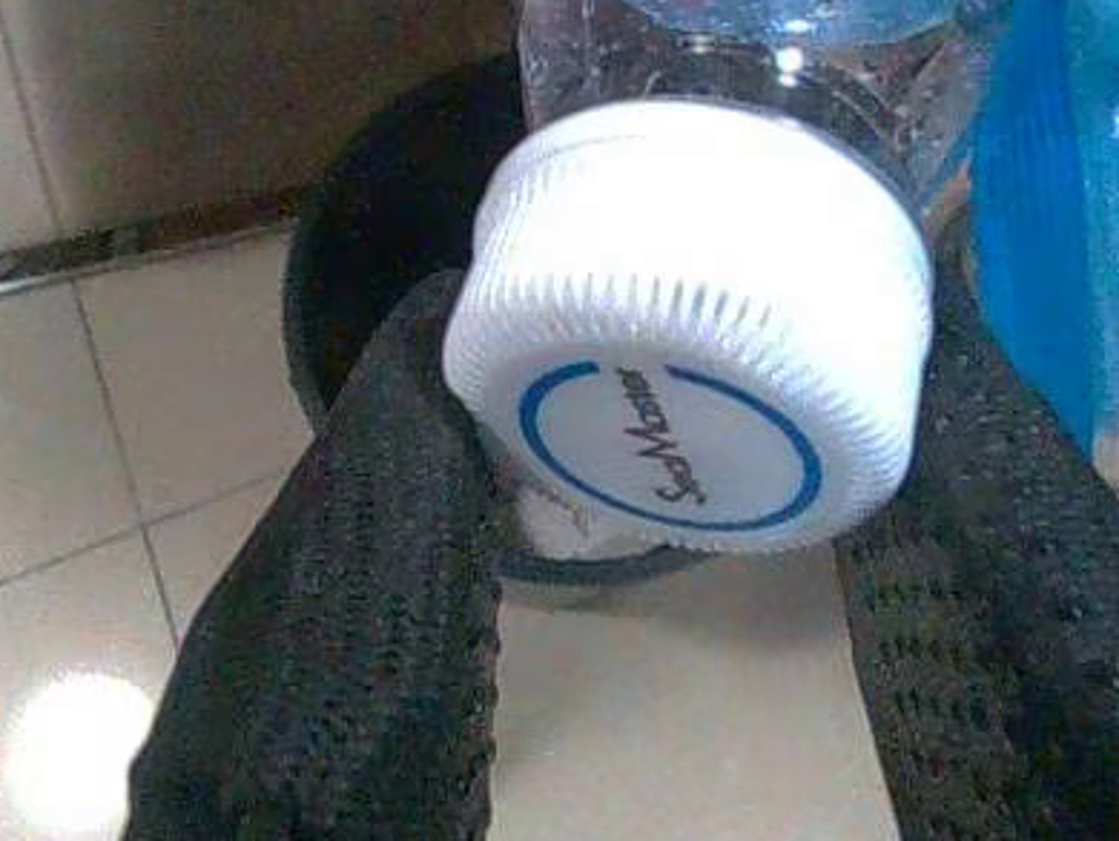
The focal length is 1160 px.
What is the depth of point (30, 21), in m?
0.837
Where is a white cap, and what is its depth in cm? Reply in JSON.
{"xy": [690, 334], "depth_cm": 6.2}
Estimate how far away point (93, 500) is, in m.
0.715
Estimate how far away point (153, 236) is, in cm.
78.6
